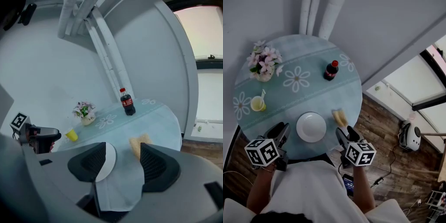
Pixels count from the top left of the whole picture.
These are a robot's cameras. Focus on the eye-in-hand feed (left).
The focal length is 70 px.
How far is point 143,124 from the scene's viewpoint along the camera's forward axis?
26.5 cm

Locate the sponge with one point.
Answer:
(138, 144)

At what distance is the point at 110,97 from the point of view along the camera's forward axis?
1.092 m

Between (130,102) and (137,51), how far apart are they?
2.002ft

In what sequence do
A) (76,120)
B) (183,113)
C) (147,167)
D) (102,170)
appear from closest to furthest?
(147,167), (102,170), (183,113), (76,120)

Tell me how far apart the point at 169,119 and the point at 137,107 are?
232mm

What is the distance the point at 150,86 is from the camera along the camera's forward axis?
1.967 feet

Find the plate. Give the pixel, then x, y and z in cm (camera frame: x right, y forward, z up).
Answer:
[109,162], at (-1.2, 17.7, -15.9)

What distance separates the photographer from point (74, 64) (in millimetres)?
745

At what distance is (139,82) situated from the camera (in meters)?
0.663

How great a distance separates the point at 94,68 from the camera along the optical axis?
916 mm

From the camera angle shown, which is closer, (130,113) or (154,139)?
(154,139)

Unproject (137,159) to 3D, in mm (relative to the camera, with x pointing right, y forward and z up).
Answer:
(68, 151, -134)

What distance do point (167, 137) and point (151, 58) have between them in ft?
2.279

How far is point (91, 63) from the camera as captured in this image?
0.879 metres

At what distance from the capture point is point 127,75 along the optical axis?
594 mm

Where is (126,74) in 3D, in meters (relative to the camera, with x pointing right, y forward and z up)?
(0.139, 0.587, 0.369)

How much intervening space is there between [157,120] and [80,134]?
483 mm

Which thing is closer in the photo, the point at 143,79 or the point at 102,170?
the point at 102,170
